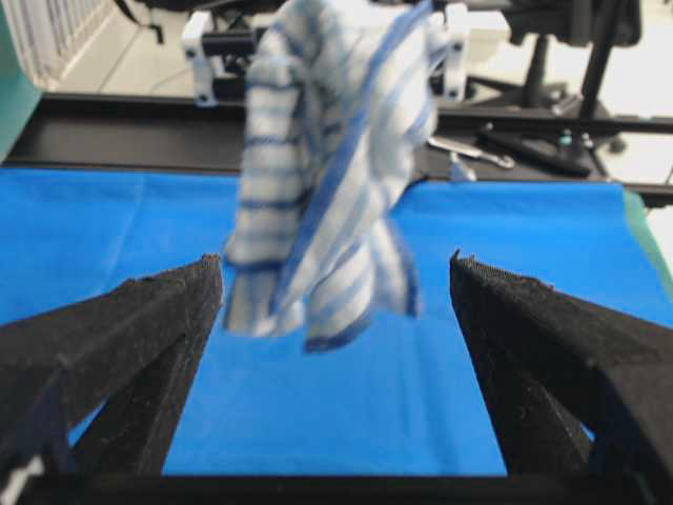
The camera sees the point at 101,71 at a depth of two hundred sixty-two centimetres.
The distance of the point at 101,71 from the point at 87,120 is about one hundred ninety-two centimetres.
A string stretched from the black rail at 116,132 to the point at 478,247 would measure forty-eight centimetres.
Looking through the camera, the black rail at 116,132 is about eighty-four centimetres away.
